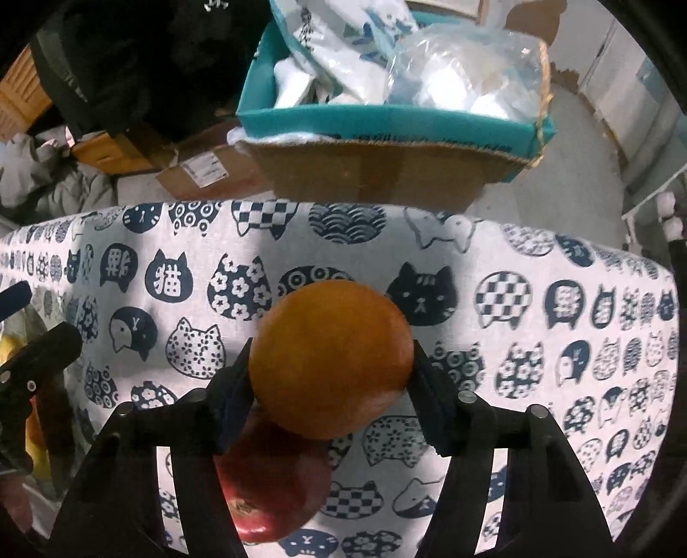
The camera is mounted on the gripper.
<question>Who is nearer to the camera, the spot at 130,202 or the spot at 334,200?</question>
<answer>In this photo, of the spot at 130,202 and the spot at 334,200, the one closer to the camera is the spot at 334,200.</answer>
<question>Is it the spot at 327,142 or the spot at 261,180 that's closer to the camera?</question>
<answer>Between the spot at 327,142 and the spot at 261,180, the one closer to the camera is the spot at 327,142.</answer>
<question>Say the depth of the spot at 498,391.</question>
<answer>Along the camera's viewing axis, the spot at 498,391 is 12.8cm out.</answer>
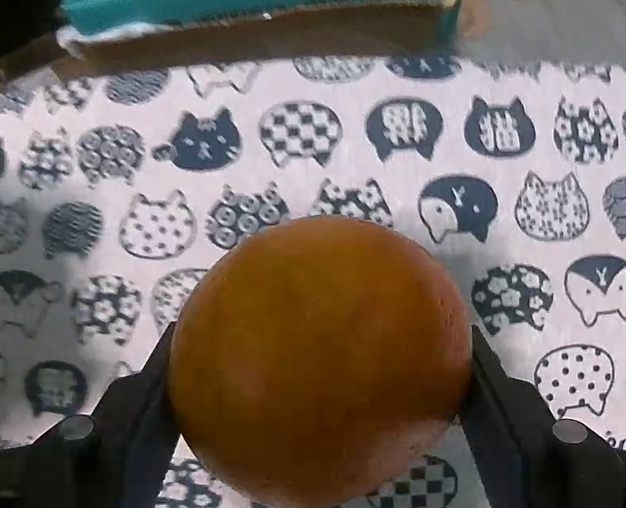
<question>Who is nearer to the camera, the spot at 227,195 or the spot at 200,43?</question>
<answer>In this photo, of the spot at 227,195 and the spot at 200,43, the one closer to the camera is the spot at 227,195.</answer>
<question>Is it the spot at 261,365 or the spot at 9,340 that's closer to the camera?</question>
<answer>Between the spot at 261,365 and the spot at 9,340, the one closer to the camera is the spot at 261,365.</answer>
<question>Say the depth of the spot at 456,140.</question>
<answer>Along the camera's viewing axis, the spot at 456,140 is 23.5cm out.</answer>
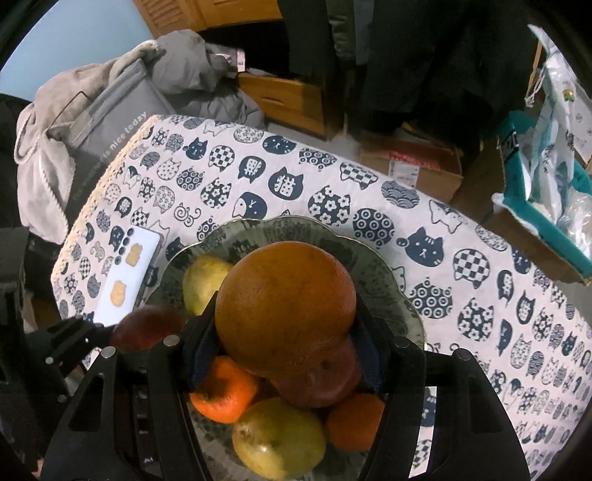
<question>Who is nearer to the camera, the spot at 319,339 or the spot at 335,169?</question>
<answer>In this photo, of the spot at 319,339 and the spot at 335,169, the one closer to the camera is the spot at 319,339.</answer>
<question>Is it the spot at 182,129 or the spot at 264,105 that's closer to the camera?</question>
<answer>Between the spot at 182,129 and the spot at 264,105, the one closer to the camera is the spot at 182,129.</answer>
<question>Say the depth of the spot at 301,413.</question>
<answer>Along the camera's viewing axis, the spot at 301,413 is 12.0cm out.</answer>
